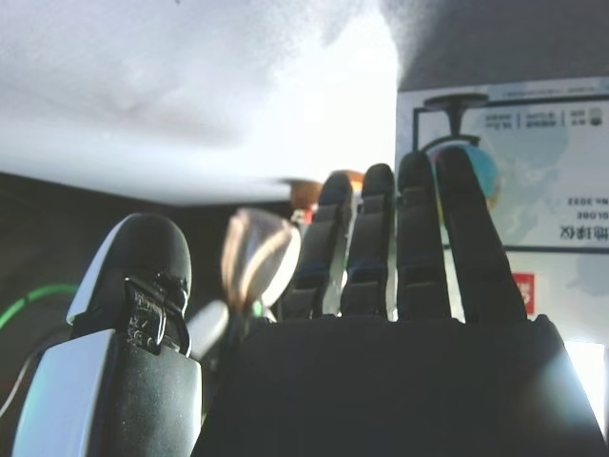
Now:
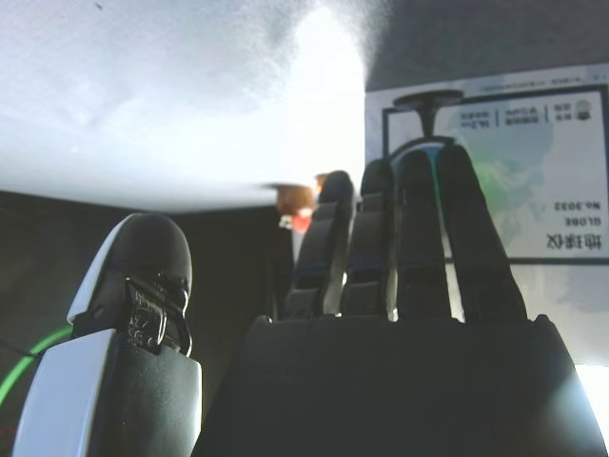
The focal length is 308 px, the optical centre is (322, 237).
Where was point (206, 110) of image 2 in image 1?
[246, 103]
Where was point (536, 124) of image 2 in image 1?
[553, 127]
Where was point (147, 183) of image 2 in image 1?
[165, 173]
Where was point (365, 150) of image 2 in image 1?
[396, 145]
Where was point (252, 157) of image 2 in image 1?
[276, 151]
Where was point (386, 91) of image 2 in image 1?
[418, 92]
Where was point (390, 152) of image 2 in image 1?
[419, 148]
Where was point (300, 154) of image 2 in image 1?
[322, 150]
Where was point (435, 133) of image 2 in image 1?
[461, 132]
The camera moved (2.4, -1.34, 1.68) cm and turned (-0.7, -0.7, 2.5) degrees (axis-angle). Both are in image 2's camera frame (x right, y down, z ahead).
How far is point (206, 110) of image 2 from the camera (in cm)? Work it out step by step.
In image 1: (246, 103)
Lens distortion: small
Corrected for the turn = (246, 103) rotated by (0.7, 0.7, -2.5) degrees = (244, 102)
Parallax in x = 244 - 206 = 38 px
Pixels from centre = 244 - 322 = -78 px
Depth = (focal length * move right - pixels from centre * move ahead) / parallax = (308 * 2.4 - (-78) * 1.68) / 38 = (739.2 - (-131.04)) / 38 = 870.24 / 38 = 22.9 cm
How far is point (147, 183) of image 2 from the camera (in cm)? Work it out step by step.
In image 1: (165, 173)
Lens distortion: small
Corrected for the turn = (165, 173) rotated by (0.7, 0.7, -2.5) degrees = (167, 176)
Parallax in x = 167 - 147 = 20 px
Pixels from centre = 167 - 322 = -155 px
Depth = (focal length * move right - pixels from centre * move ahead) / parallax = (308 * 2.4 - (-155) * 1.68) / 20 = (739.2 - (-260.4)) / 20 = 999.6 / 20 = 50.0 cm
